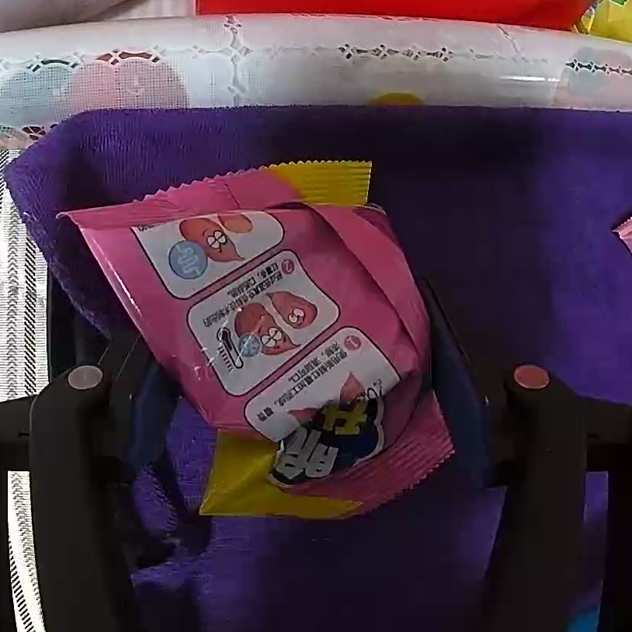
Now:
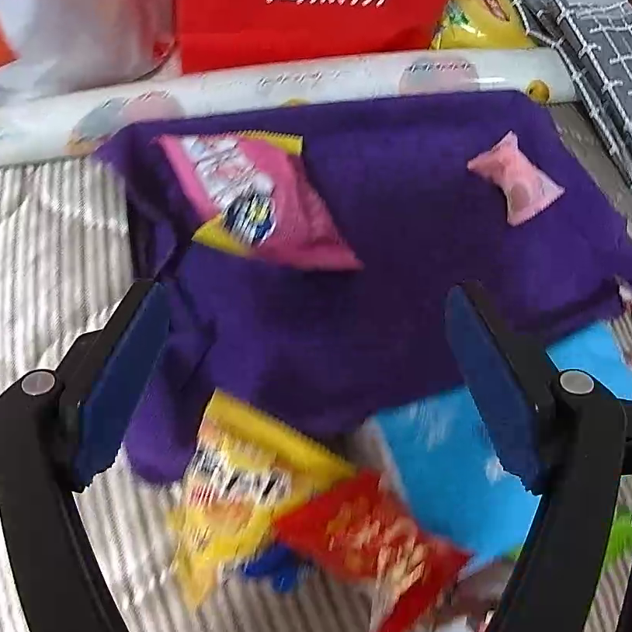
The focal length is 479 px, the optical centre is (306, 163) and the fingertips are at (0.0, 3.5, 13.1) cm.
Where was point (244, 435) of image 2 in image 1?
out of view
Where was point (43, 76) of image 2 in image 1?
out of view
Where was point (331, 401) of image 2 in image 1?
out of view
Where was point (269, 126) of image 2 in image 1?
[325, 143]
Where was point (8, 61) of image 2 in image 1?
out of view
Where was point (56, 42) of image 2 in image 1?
out of view
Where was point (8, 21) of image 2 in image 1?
out of view
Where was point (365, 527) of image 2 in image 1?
out of view
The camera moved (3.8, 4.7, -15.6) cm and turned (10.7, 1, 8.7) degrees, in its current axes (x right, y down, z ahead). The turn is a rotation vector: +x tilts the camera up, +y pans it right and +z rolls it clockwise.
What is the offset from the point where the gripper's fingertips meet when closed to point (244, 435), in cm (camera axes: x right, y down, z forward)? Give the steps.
In image 1: out of view, so can't triangulate
Depth ≈ 16.7 cm
Right of the camera ≈ -2.5 cm
Down from the camera ≈ 10.8 cm
Offset = (right, down, depth) - fingertips = (-2.5, 10.8, 16.7) - (0.0, 3.5, 13.1) = (-2.5, 7.3, 3.6) cm
Between the fingers? no
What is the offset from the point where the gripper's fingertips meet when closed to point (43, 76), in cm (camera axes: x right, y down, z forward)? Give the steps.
In image 1: out of view, so can't triangulate
Depth ≈ 28.5 cm
Right of the camera ≈ -17.8 cm
Down from the camera ≈ -5.9 cm
Offset = (right, down, depth) - fingertips = (-17.8, -5.9, 28.5) - (0.0, 3.5, 13.1) = (-17.8, -9.4, 15.4) cm
Between the fingers? no
